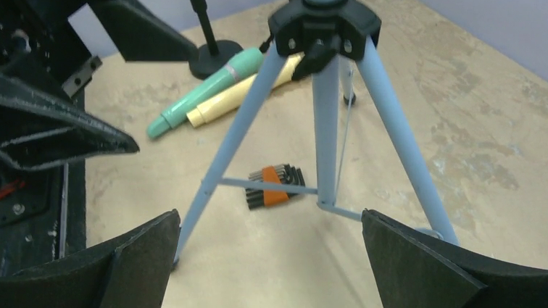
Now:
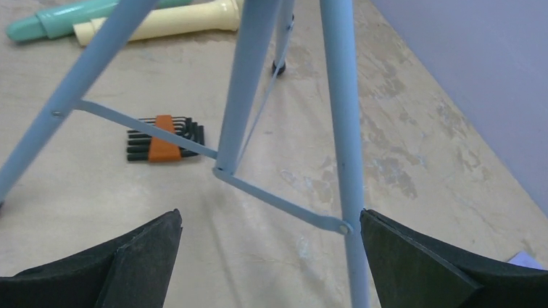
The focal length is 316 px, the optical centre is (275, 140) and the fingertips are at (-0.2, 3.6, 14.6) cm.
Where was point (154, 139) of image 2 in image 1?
[265, 188]
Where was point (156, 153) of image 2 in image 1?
[269, 198]
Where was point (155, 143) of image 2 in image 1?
[267, 191]
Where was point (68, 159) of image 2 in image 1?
[208, 216]
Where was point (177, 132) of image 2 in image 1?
[281, 179]
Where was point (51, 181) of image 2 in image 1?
[201, 235]
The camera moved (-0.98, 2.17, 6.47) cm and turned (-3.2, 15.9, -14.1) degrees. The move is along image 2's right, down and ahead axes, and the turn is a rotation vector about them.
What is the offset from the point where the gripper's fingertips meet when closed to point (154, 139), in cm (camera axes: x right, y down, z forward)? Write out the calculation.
Match in image 1: (265, 188)
Lens distortion: small
Without the rotation = (265, 188) rotated by (3.2, -15.9, 14.1) degrees = (165, 157)
Disparity in y = 157 − 139 = 18 px
Pixels from centre = 157 − 140 = 17 px
Depth = (focal length × move down − pixels from centre × move ahead) ÷ disparity = (316 × 2.17 − 17 × 6.47) ÷ 18 = (685.72 − 109.99) ÷ 18 = 575.73 ÷ 18 = 32.0 cm
Right of the camera = (x − centre x) × depth ÷ focal length = (154 − 275) × 32.0 ÷ 316 = -12.3 cm
Down from the camera = (y − centre y) × depth ÷ focal length = (139 − 140) × 32.0 ÷ 316 = -0.1 cm
From the fingertips = (right, down, depth) − fingertips = (-12.3, -0.1, 32.0) − (-0.2, 3.6, 14.6) = (-12.1, -3.7, 17.4) cm
Would closing now pinch that exact spot? no
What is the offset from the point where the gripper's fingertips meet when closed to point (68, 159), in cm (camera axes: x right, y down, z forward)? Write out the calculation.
Match in image 1: (208, 216)
Lens distortion: small, but the point shifts too little to triangulate reliably
Estimated depth ≈ 30.4 cm
Right of the camera ≈ -20.2 cm
Down from the camera ≈ 1.8 cm
From the fingertips = (right, down, depth) − fingertips = (-20.2, 1.8, 30.4) − (-0.2, 3.6, 14.6) = (-20.0, -1.8, 15.8) cm
Would closing now pinch that exact spot? no
